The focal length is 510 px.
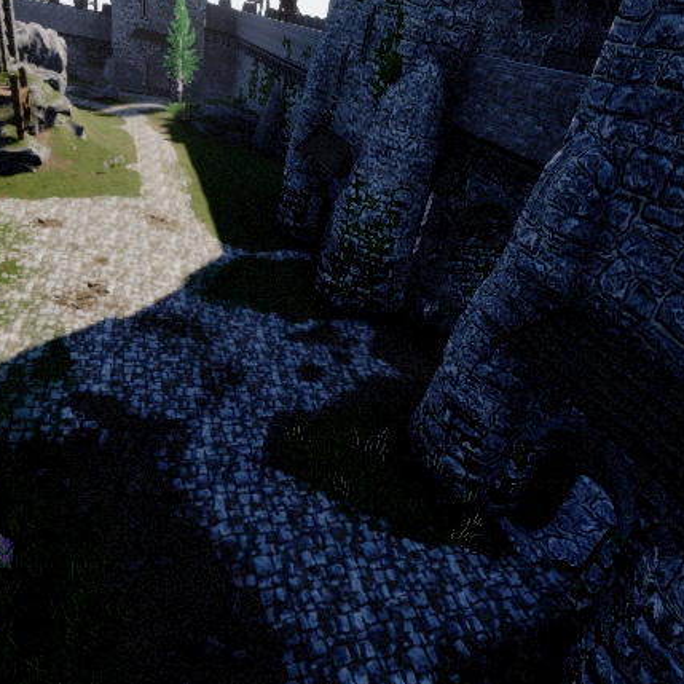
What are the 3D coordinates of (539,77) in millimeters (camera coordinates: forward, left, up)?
(17082, -6395, 8537)

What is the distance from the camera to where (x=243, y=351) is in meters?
19.1

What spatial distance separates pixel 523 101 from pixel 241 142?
3629 cm

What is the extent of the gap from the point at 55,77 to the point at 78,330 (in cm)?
2661

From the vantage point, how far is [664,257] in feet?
33.3

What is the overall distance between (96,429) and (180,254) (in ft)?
41.1

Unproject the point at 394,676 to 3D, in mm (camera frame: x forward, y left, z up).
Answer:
(10093, -1060, -6824)

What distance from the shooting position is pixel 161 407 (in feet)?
50.5

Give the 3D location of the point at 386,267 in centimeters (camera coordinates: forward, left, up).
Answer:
(2327, -199, 332)

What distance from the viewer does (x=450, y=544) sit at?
44.1ft

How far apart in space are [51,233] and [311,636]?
69.8ft

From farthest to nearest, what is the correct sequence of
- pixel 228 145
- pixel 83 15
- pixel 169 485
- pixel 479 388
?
pixel 83 15, pixel 228 145, pixel 479 388, pixel 169 485

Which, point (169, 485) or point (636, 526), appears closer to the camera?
point (636, 526)

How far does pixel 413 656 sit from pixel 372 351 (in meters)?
12.4

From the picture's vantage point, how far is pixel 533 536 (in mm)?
14313

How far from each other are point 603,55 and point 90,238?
21.4m

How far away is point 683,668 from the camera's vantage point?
8.52m

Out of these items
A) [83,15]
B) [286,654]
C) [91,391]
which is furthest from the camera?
[83,15]

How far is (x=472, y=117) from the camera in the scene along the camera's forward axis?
20301mm

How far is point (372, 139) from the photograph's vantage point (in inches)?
851

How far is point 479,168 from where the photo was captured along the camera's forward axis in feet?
67.8

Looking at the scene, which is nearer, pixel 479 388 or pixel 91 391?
pixel 479 388
